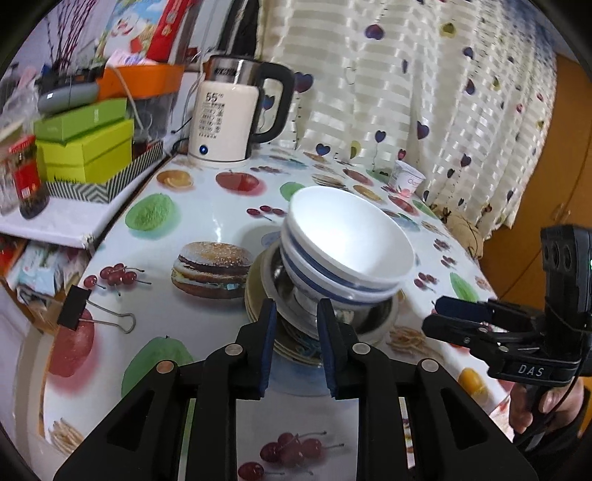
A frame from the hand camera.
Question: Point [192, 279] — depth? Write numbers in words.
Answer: Twenty-two centimetres.

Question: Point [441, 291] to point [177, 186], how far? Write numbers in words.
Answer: Forty-eight centimetres.

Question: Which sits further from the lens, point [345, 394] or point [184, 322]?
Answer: Point [184, 322].

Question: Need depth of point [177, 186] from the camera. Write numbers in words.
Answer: Thirty-four centimetres.

